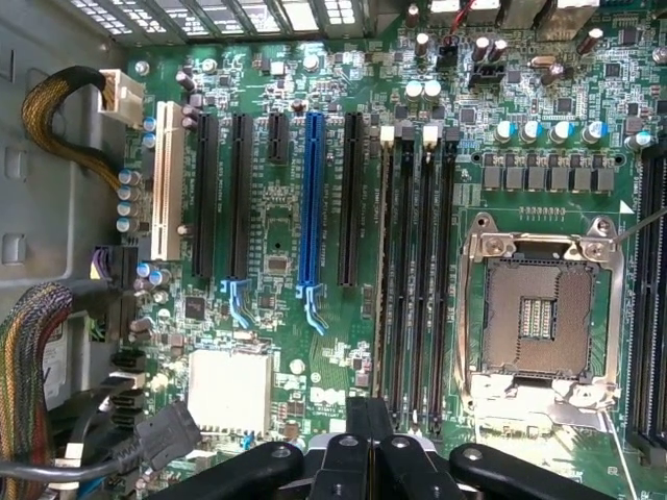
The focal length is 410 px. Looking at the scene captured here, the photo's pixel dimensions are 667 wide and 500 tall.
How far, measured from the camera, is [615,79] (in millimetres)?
198

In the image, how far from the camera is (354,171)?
211 millimetres

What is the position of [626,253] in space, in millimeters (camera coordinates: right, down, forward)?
(143, -1, 197)

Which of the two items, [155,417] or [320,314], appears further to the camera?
[320,314]

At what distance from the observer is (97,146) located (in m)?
0.230

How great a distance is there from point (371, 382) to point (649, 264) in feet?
0.485

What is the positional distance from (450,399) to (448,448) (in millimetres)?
26

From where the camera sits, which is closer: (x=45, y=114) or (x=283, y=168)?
(x=45, y=114)

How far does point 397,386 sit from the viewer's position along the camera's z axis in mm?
214

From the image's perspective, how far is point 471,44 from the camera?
8.18 inches

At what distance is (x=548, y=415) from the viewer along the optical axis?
0.634 feet

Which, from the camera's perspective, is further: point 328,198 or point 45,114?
point 328,198

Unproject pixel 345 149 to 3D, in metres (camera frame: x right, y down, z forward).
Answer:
(0.007, -0.054, 0.211)

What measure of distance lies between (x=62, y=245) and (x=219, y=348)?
0.098 meters

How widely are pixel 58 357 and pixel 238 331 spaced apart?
0.093 meters

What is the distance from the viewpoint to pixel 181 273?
236mm

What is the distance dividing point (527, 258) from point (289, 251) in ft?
0.404

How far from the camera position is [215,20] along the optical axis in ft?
0.687

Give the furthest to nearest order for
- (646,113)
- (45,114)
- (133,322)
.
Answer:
(133,322) > (646,113) > (45,114)

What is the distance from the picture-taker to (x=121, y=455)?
6.77 inches

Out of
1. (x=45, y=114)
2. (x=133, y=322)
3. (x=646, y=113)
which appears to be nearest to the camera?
(x=45, y=114)

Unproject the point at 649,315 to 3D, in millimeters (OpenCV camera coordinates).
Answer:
(152, 29, 194)

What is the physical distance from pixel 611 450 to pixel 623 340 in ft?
0.180
